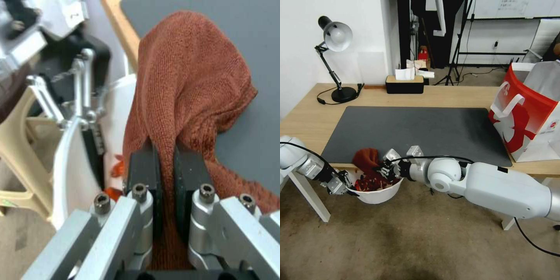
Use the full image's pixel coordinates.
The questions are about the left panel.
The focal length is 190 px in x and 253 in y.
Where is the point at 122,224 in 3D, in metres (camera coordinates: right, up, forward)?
(-0.006, -0.023, 0.069)

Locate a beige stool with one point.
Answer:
[2, 156]

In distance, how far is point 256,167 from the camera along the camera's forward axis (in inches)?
6.20

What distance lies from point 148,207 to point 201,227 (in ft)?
0.082

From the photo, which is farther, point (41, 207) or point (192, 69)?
point (41, 207)

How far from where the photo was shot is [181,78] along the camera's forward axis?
0.135m

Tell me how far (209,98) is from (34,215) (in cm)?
108.0

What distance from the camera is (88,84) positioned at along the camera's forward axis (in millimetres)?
204

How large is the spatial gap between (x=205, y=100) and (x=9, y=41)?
0.150m

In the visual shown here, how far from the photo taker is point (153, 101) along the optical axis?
0.124 meters

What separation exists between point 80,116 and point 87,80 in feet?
0.098

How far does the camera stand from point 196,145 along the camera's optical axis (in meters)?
0.139

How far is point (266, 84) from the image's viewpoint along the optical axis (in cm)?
20.2

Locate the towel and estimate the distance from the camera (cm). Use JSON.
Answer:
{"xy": [188, 78], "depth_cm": 14.1}

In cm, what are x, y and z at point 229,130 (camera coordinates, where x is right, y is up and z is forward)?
(8.5, 0.7, 17.8)

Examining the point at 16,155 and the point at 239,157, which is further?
the point at 16,155

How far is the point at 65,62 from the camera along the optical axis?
19.2cm

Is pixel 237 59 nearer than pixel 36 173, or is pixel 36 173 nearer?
pixel 237 59

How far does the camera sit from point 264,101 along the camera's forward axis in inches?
7.52
